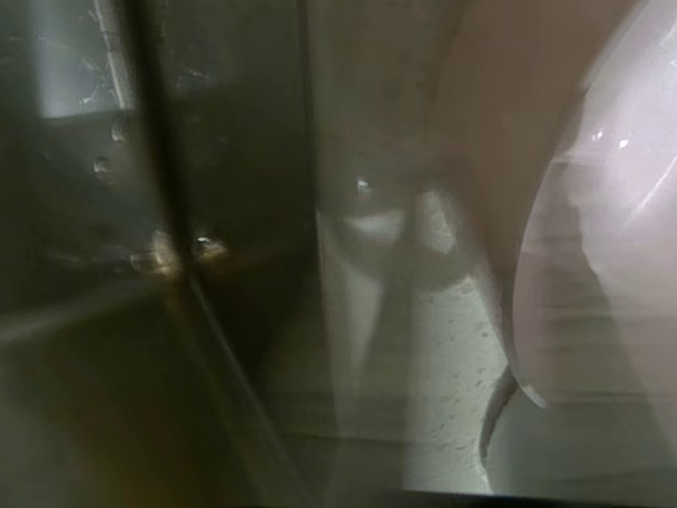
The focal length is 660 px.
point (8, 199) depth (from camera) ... 342 mm
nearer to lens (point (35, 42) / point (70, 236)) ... point (35, 42)
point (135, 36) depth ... 314 mm
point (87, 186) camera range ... 352 mm
